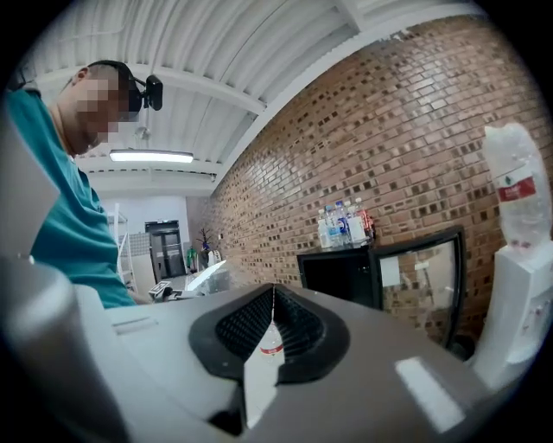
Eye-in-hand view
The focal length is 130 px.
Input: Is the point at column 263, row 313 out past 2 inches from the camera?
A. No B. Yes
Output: B
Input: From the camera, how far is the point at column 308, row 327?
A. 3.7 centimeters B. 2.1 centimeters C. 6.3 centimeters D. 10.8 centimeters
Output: C
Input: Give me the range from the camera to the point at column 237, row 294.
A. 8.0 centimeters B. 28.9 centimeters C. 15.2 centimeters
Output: A
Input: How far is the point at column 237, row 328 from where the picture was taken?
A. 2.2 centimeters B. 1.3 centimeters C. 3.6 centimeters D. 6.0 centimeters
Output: D
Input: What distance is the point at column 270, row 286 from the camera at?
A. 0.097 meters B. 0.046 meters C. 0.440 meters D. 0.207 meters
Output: A
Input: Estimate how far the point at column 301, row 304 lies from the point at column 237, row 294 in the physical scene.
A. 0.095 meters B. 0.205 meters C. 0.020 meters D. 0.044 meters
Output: D
